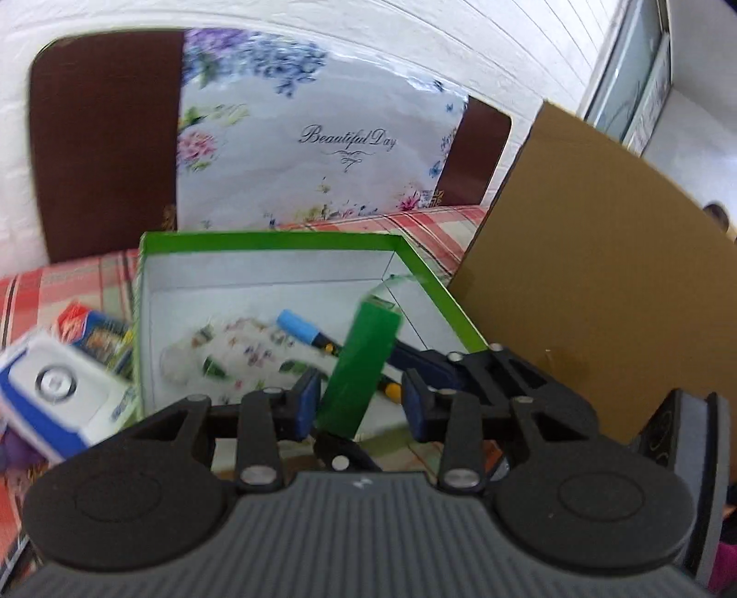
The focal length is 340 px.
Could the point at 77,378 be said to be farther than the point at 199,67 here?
No

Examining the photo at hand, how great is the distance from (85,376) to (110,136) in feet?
0.776

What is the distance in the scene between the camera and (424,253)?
512 millimetres

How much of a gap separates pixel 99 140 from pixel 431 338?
401mm

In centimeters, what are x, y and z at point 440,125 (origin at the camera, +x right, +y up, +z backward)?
(14.1, 29.9, -53.4)

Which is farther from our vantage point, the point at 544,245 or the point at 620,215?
the point at 544,245

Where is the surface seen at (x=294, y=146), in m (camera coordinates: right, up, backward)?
(-0.082, 0.191, -0.400)

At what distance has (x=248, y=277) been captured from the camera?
1.077 ft

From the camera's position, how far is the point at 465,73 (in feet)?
1.671

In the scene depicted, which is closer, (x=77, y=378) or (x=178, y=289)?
(x=77, y=378)

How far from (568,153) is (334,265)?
26.1cm

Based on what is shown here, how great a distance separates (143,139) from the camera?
27.6 centimetres

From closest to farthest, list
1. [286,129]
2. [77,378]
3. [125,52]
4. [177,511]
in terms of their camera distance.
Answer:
[177,511] < [77,378] < [125,52] < [286,129]

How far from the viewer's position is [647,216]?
18.4 centimetres

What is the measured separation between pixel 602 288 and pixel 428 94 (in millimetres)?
406

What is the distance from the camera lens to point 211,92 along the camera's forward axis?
0.943ft

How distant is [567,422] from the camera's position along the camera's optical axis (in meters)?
0.076

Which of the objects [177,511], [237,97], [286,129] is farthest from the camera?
[286,129]

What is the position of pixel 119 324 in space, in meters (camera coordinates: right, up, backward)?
(-0.203, -0.023, -0.241)

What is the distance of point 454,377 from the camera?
6.62 inches

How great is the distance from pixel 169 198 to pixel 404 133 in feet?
1.183

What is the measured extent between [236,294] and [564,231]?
12.04 inches

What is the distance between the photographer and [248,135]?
1.154 ft
